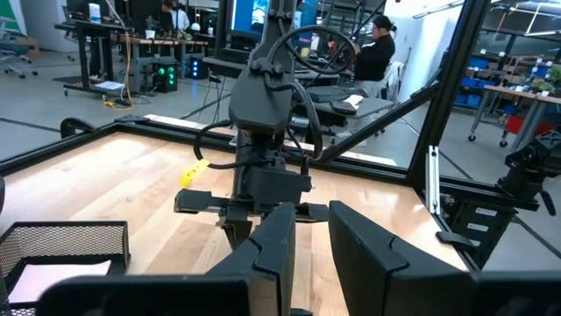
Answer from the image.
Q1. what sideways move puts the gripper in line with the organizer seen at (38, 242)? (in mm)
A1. left by 268

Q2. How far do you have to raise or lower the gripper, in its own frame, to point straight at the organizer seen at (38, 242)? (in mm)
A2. down by 126

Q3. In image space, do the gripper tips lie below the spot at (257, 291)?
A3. no

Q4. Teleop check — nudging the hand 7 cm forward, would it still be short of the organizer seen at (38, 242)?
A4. yes

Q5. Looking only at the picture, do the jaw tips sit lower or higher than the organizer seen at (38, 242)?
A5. higher

